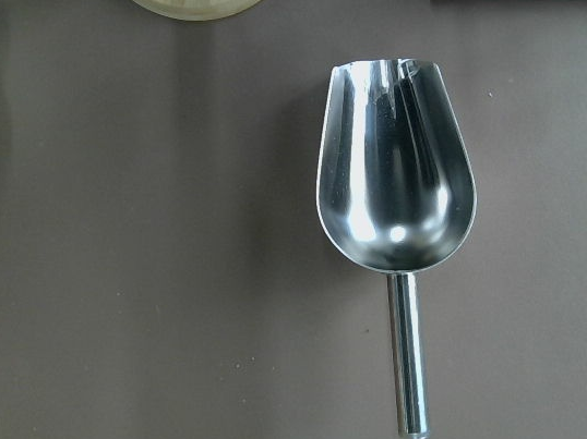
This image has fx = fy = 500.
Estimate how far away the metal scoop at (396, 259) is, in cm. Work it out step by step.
Actual size ~ 21.7 cm
Edge pixels: (396, 59), (396, 404)
Apparent size = 404 - 59 = 345 px
Depth = focal length * actual size / apparent size = 500 * 21.7 / 345 = 31.4 cm
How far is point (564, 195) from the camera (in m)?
0.35
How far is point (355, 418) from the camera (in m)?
0.34
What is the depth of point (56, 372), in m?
0.34
